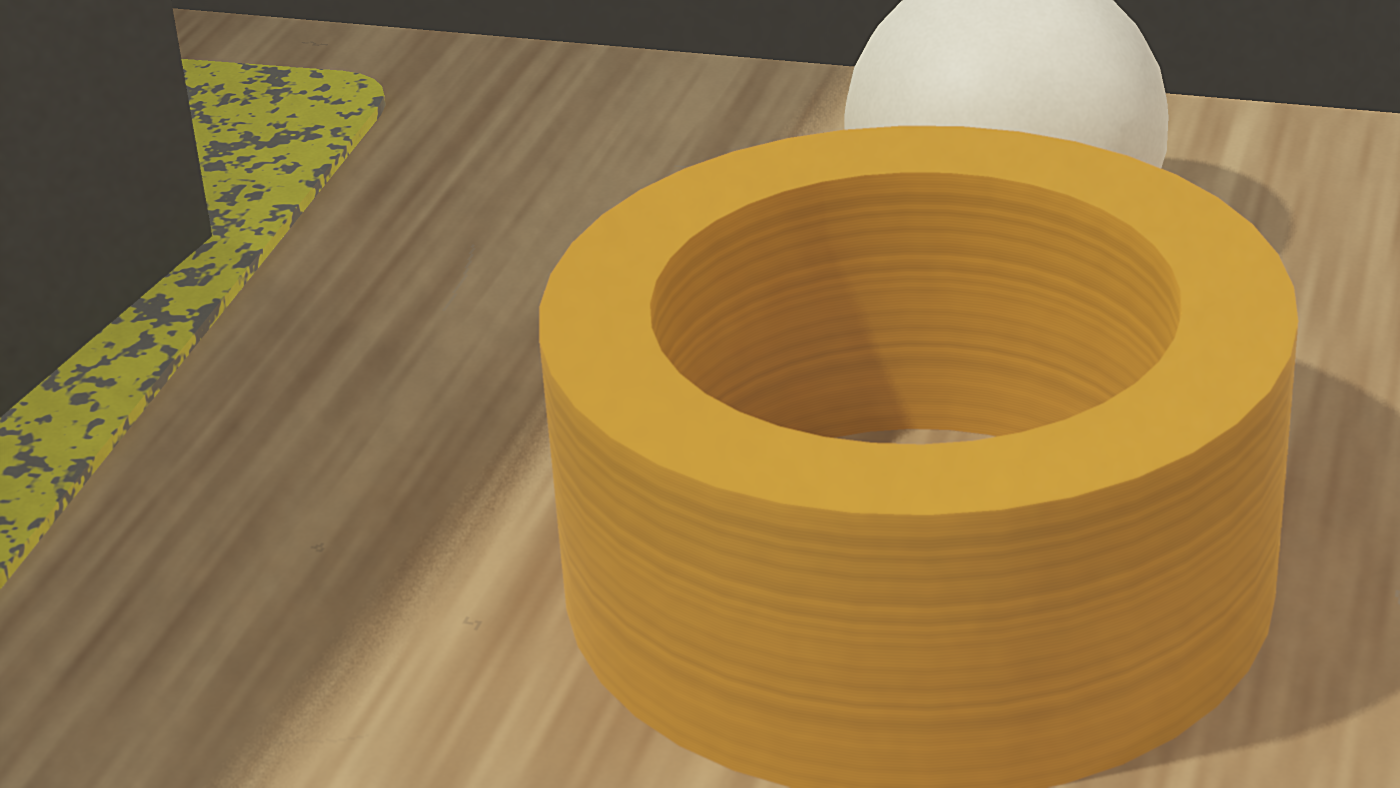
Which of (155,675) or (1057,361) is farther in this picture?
(1057,361)

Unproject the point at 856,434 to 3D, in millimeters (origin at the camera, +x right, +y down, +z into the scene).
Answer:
(26, 7, 434)

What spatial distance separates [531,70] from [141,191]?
11.1 centimetres

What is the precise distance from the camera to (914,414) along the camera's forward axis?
1.421 feet

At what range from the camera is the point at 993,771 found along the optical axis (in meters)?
0.355

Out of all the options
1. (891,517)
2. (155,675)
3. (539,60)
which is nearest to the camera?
(891,517)

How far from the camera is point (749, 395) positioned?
42.1cm

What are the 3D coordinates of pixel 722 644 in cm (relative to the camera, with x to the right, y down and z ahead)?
(0.3, 3.4, 35.4)

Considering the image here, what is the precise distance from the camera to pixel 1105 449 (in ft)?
1.122

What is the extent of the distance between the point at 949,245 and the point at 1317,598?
7.9cm

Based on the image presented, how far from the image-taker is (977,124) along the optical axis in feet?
1.431

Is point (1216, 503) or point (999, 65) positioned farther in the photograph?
point (999, 65)

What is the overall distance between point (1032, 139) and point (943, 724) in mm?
109

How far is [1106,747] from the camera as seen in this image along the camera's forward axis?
359 mm

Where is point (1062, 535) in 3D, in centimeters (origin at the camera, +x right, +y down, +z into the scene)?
(4.6, 1.8, 33.6)

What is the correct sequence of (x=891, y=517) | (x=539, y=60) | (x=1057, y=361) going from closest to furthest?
(x=891, y=517) < (x=1057, y=361) < (x=539, y=60)

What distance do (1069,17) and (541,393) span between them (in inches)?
4.32

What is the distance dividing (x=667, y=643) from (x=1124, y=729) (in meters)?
0.064

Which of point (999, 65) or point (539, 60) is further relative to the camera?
point (539, 60)

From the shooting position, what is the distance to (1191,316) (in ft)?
1.209

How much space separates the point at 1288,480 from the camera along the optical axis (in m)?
0.417

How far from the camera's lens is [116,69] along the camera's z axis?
46.1cm

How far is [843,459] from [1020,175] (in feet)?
0.269
